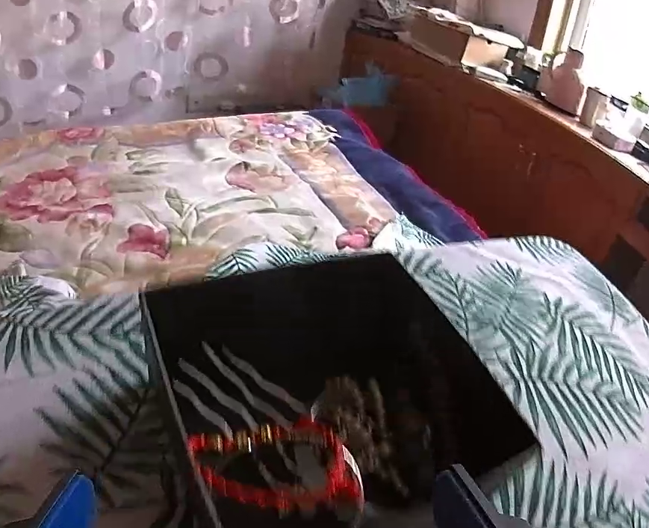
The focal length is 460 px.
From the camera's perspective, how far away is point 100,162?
100.6cm

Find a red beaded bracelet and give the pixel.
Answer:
(266, 463)

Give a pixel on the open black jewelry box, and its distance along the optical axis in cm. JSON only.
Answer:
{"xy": [459, 378], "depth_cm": 19.5}

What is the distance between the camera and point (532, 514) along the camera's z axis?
0.622ft

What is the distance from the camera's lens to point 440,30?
5.256 feet

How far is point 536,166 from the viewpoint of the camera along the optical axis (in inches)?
53.57

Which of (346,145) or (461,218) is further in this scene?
(346,145)

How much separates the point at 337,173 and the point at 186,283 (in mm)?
961

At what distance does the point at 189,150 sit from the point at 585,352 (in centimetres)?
103.0

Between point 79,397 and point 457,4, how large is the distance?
2139mm

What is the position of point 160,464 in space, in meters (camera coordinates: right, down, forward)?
(-0.071, 0.086, 0.177)

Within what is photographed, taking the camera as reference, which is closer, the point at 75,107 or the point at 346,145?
the point at 346,145

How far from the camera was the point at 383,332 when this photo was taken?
0.235 metres

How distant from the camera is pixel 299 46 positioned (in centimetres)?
195.1

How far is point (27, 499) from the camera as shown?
0.476 feet

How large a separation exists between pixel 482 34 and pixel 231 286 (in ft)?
5.590

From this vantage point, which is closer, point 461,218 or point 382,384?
point 382,384

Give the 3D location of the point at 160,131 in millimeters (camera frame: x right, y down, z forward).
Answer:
(-427, -374, 1159)

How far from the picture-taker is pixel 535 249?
40.9 centimetres
